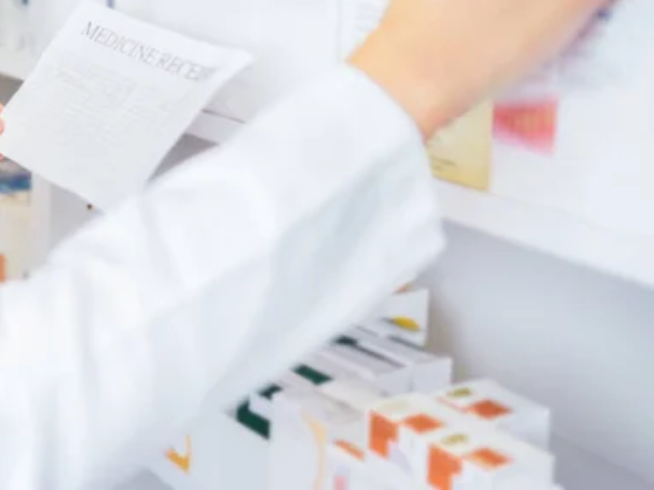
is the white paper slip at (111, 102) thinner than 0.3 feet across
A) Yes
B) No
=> B
